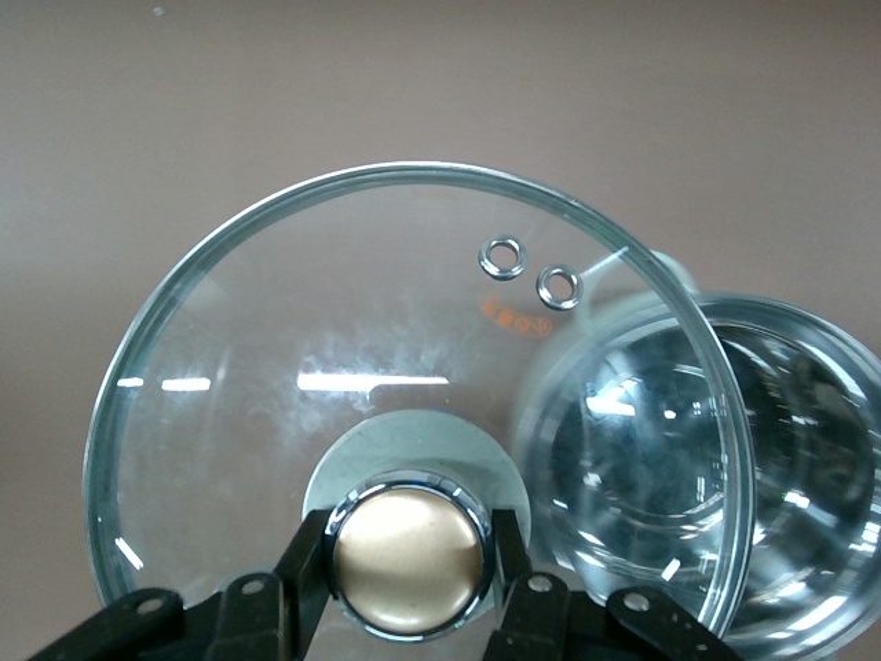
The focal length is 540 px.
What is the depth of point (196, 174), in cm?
48.8
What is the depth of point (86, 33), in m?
0.49
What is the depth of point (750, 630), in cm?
35.3
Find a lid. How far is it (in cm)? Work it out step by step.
Pixel: (277, 340)
Opposite edges: (107, 373), (741, 406)
Size in the image = √((741 - 107)² + (406 - 373)²) = 635 px
Physical size ≈ 24.5 cm
Distance from the camera = focal length × physical size / size in the image = 540 × 24.5 / 635 = 20.8 cm
